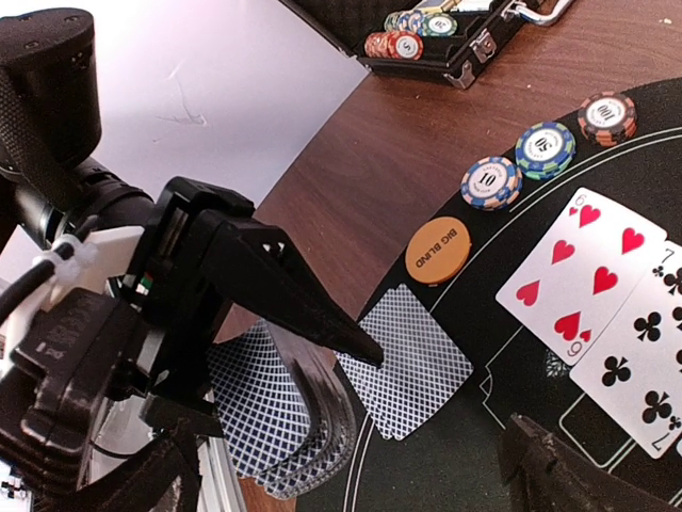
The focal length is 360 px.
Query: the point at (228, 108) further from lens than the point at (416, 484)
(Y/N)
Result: Y
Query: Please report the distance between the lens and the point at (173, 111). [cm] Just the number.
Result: 44.4
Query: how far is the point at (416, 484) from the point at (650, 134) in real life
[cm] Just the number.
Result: 24.3
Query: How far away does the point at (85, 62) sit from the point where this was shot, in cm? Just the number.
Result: 9.8
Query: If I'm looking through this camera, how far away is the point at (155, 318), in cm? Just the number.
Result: 11.7
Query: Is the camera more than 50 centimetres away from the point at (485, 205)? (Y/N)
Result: N
